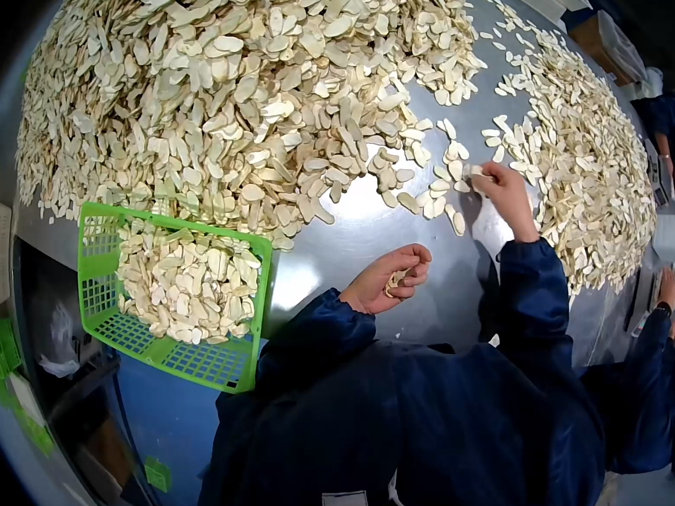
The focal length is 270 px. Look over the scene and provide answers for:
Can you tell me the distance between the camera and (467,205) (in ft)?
1.323

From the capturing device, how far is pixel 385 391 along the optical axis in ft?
0.709

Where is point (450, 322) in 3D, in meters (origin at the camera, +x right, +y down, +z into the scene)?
(0.190, 0.118, 0.414)

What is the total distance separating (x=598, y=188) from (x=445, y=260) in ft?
1.360

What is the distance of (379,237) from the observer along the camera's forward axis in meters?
0.399

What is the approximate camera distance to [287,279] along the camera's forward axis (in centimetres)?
39.7

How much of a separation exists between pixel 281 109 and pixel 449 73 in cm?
31.5

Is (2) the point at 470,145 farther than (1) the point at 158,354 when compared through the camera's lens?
Yes

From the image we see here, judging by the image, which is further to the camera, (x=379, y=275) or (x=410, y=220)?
(x=410, y=220)

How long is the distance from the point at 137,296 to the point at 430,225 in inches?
19.97

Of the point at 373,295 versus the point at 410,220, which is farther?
the point at 410,220

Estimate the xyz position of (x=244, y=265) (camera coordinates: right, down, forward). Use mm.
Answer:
(-137, 17, 377)

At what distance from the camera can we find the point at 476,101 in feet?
1.322

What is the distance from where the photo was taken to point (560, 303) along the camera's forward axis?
0.293 m

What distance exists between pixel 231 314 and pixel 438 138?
42.9cm

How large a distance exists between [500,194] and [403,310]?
233 millimetres

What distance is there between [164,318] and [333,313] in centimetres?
27.0

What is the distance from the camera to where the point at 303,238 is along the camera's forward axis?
0.394 meters

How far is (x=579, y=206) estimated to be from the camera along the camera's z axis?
37.0 centimetres

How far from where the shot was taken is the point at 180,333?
351mm

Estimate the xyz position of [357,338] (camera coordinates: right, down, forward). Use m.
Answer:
(0.027, 0.120, 0.363)
